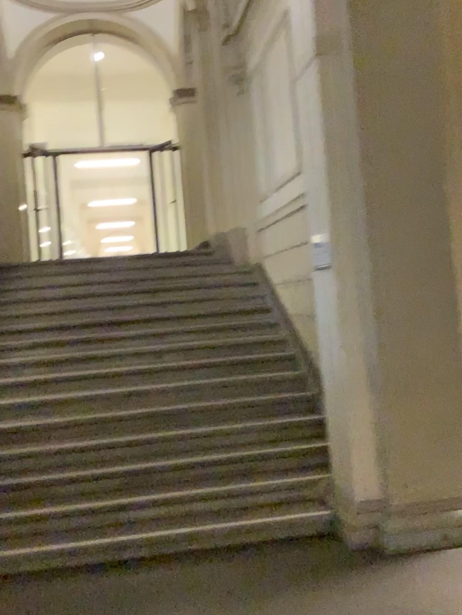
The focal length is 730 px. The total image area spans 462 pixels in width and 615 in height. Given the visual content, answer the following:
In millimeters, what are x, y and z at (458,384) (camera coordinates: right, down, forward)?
(1420, 478, 4615)

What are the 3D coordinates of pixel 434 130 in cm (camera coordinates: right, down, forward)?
(130, -113, 459)

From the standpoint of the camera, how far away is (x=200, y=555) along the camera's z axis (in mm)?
4619

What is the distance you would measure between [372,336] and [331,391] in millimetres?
523

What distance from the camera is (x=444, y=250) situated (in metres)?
4.60

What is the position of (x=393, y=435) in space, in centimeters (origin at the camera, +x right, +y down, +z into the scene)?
(99, 78, 454)

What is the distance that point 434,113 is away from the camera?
15.1ft

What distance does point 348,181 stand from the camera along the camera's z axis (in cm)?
455

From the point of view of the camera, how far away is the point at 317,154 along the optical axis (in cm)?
464

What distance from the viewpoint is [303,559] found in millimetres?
4440

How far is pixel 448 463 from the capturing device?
15.1 feet

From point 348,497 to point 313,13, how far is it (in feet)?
10.2

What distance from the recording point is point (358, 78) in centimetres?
453

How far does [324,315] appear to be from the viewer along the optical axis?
4813mm

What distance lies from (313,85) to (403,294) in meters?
1.46

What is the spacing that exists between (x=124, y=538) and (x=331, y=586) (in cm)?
141

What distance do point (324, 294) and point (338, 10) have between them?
1.84m
